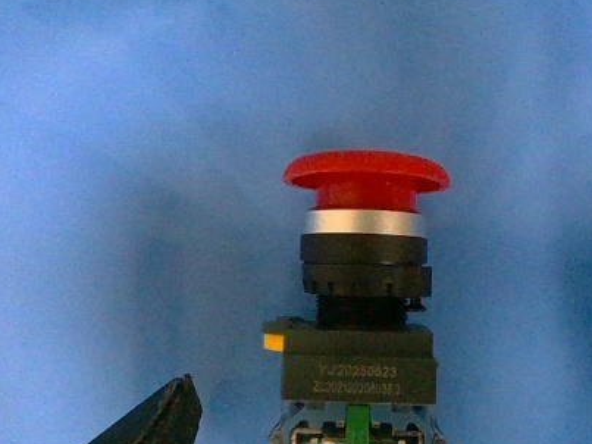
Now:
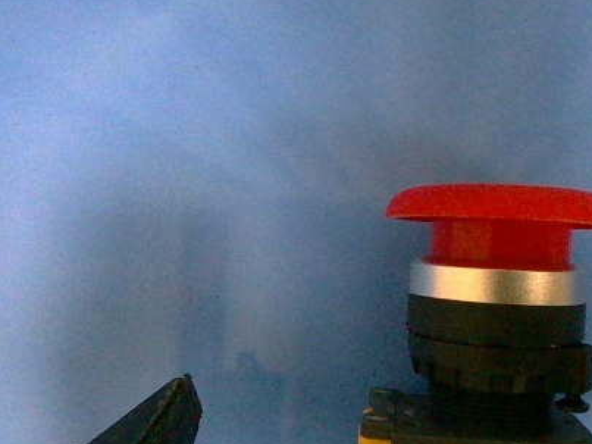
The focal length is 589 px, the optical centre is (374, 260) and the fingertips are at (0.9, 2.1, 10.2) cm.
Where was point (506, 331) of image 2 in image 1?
[365, 252]
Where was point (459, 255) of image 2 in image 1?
[334, 202]
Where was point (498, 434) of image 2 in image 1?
[360, 327]
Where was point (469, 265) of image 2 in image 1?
[341, 208]
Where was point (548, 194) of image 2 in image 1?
[394, 157]
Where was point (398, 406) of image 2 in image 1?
[294, 319]
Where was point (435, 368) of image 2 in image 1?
[317, 284]
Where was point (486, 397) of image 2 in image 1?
[352, 302]
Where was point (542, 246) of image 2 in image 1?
[394, 194]
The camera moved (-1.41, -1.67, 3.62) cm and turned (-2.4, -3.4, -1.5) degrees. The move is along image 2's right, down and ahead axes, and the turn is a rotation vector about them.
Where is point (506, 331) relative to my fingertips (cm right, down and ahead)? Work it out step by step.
In image 1: (365, 252)
Lens distortion: small
Corrected for the turn = (365, 252) rotated by (2.4, 3.4, 1.5) degrees = (401, 227)
Parallax in x = 401 - 506 = -105 px
Pixels from centre = 401 - 374 = 27 px
Depth = (focal length * move right - pixels from centre * move ahead) / parallax = (589 * (-1.41) - 27 * 3.62) / (-105) = (-830.49 - 97.74) / (-105) = -928.23 / (-105) = 8.8 cm
Right of the camera = (x - centre x) * depth / focal length = (506 - 374) * 8.8 / 589 = 2.0 cm
Down from the camera = (y - centre y) * depth / focal length = (331 - 260) * 8.8 / 589 = 1.1 cm
Offset = (right, down, depth) - fingertips = (2.0, 1.1, 8.8) - (0.9, 2.1, 10.2) = (1.1, -1.0, -1.4) cm
Would the fingertips close on that exact spot? maybe
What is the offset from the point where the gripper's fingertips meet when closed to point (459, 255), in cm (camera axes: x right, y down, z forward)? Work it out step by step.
In image 1: (334, 202)
Lens distortion: small
Corrected for the turn = (334, 202) rotated by (2.4, 3.4, 1.5) degrees = (371, 177)
Parallax in x = 371 - 459 = -88 px
Pixels from centre = 371 - 374 = -3 px
Depth = (focal length * move right - pixels from centre * move ahead) / parallax = (589 * (-1.41) - (-3) * 3.62) / (-88) = (-830.49 - (-10.86)) / (-88) = -819.63 / (-88) = 9.3 cm
Right of the camera = (x - centre x) * depth / focal length = (459 - 374) * 9.3 / 589 = 1.3 cm
Down from the camera = (y - centre y) * depth / focal length = (255 - 260) * 9.3 / 589 = -0.1 cm
Offset = (right, down, depth) - fingertips = (1.3, -0.1, 9.3) - (0.9, 2.1, 10.2) = (0.4, -2.2, -0.9) cm
Would the fingertips close on that exact spot? no
